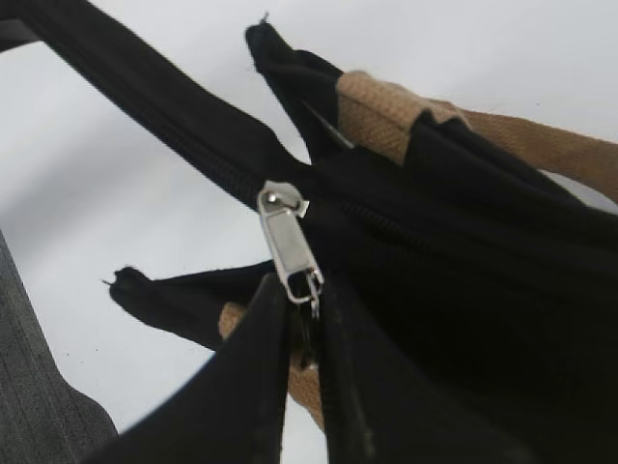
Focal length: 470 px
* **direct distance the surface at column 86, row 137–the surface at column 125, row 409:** 235 millimetres
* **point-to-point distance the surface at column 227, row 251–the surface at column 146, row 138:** 132 millimetres
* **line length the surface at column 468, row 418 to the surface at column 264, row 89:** 347 millimetres
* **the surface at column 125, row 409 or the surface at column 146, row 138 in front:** the surface at column 125, row 409
